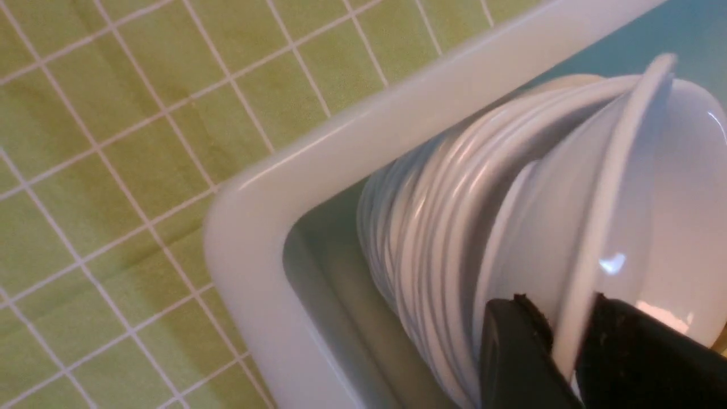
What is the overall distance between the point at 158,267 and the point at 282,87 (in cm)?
11.6

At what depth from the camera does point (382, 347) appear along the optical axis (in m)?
0.319

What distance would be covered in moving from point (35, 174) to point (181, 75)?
83 mm

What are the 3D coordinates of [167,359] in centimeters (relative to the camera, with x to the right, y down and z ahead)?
(-10.6, 8.0, 27.6)

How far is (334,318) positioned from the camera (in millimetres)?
303

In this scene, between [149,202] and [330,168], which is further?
[149,202]

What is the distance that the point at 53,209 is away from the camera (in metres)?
0.250

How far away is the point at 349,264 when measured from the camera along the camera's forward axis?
0.311 m

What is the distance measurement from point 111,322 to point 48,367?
0.037 meters

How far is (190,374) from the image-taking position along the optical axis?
28.1 centimetres

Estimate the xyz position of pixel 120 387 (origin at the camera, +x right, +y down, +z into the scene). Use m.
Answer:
(-0.129, 0.093, 0.271)

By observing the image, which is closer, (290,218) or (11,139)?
(290,218)

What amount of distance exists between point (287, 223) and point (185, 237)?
0.140 meters

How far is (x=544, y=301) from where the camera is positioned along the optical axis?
0.407 feet

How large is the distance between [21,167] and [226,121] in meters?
0.098

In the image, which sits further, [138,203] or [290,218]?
[138,203]

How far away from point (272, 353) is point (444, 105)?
3.61 inches

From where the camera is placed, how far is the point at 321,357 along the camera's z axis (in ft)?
0.521

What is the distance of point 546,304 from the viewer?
12.3cm

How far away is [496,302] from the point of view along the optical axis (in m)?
0.117

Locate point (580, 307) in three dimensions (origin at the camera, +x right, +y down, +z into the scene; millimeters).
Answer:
(46, 21, 109)
